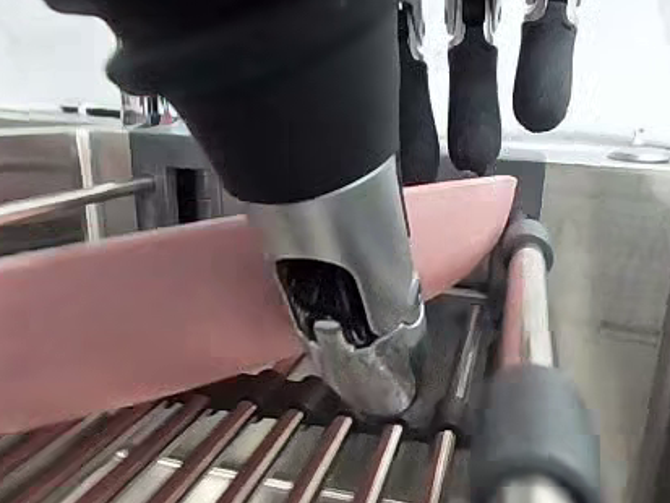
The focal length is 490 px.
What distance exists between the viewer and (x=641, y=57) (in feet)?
1.076

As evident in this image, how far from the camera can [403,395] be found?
73 millimetres

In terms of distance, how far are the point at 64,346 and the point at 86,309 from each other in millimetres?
13

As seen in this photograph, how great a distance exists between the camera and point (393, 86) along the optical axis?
0.051m

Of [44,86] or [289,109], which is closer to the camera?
[289,109]

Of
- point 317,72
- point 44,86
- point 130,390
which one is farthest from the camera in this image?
point 44,86

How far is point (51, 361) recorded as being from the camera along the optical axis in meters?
0.109

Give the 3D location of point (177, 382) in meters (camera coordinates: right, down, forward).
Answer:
(-0.026, 0.022, 0.087)

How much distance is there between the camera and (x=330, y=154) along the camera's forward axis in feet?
0.165

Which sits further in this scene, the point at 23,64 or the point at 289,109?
the point at 23,64

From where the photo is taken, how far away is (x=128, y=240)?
89 millimetres

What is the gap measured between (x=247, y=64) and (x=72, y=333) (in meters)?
0.086

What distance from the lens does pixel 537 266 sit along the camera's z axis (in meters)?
0.079

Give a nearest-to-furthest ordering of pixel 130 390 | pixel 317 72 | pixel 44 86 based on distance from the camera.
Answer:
pixel 317 72 < pixel 130 390 < pixel 44 86

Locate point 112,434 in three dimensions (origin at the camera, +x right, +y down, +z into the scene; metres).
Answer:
(-0.052, 0.043, 0.125)

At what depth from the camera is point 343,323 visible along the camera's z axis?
0.064m

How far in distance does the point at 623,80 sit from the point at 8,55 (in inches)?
21.24

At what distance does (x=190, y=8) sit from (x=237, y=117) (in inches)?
0.40

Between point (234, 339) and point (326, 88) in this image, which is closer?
point (326, 88)

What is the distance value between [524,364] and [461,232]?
0.148 feet

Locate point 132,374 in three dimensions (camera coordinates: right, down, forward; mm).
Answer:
(-33, 20, 86)

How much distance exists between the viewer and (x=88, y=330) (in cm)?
10.1
